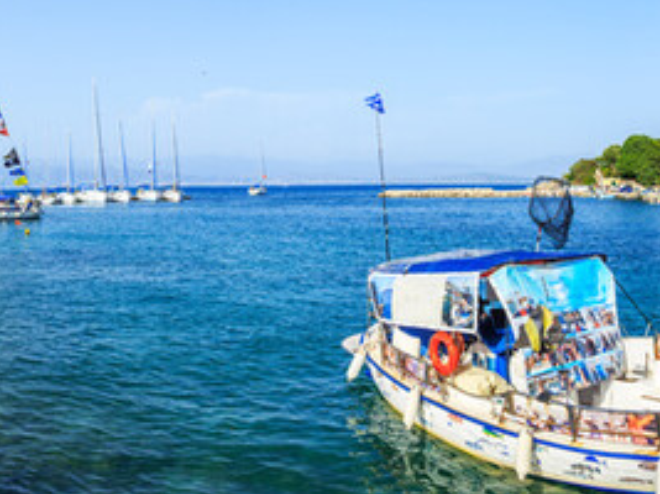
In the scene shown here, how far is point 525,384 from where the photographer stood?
12667 mm

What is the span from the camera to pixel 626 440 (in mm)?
10889

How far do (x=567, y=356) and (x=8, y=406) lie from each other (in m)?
9.06

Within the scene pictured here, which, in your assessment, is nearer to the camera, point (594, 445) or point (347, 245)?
point (594, 445)

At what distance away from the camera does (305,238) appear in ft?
206

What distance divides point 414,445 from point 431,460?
74 cm

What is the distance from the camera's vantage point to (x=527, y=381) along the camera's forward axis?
12.7 m

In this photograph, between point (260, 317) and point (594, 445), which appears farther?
point (260, 317)

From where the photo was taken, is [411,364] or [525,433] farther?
[411,364]

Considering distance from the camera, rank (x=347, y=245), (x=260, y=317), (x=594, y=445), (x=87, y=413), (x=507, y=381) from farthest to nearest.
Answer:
(x=347, y=245) → (x=260, y=317) → (x=87, y=413) → (x=507, y=381) → (x=594, y=445)

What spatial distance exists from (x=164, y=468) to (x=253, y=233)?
55.5 m

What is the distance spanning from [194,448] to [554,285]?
5.70m

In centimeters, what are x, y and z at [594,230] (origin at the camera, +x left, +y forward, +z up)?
(-1905, 6916, 116)

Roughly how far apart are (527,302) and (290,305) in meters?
15.8

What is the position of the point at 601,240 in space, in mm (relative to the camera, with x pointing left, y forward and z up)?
(-16322, 57629, 375)

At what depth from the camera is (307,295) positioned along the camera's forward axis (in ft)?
102

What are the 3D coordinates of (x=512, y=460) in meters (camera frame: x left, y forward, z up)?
(-2.27, 11.97, -2.64)

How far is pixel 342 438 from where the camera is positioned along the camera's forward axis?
14.6 metres

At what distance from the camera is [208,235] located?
64872 millimetres

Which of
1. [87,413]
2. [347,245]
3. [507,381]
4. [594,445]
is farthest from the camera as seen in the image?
[347,245]

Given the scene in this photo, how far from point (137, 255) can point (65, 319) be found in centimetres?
2204

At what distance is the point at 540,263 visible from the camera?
1380 cm

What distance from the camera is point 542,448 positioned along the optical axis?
11495 millimetres
